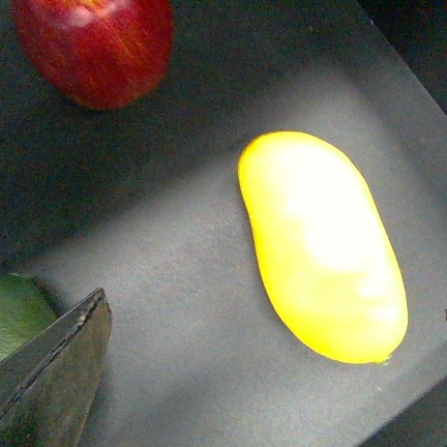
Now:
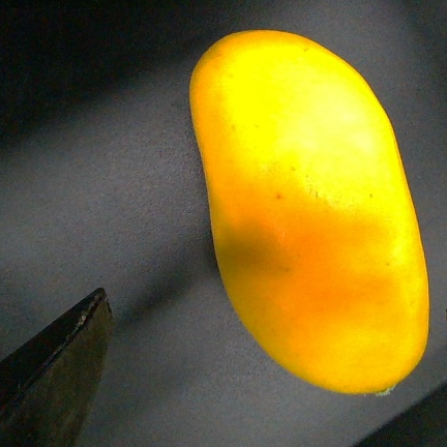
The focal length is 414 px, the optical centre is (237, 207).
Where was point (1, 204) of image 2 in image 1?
[114, 252]
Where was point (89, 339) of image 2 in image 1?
on the gripper
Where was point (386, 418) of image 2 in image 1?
[397, 407]
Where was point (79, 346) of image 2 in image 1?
on the gripper
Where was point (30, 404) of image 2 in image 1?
on the gripper
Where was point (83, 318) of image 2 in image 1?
on the gripper
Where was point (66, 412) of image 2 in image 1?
on the gripper
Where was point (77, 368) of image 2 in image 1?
on the gripper
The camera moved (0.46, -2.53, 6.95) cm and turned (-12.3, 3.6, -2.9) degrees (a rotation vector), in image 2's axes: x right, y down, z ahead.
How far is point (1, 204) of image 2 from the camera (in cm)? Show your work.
Same point in image 1: (114, 252)
Lens distortion: small
Without the rotation = (114, 252) rotated by (12.3, -3.6, 2.9) degrees = (85, 156)
Disparity in x = 85 - 1 = 84 px
Pixels from centre = 85 - 237 = -152 px
Depth = (focal length * move right - pixels from centre * move ahead) / disparity = (414 * 0.46 - (-152) * 6.95) / 84 = (190.44 - (-1056.4)) / 84 = 1246.84 / 84 = 14.8 cm
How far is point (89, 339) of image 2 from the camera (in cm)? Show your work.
Same point in image 1: it moves with the camera, so can't triangulate
Depth by eye ≈ 9.0 cm
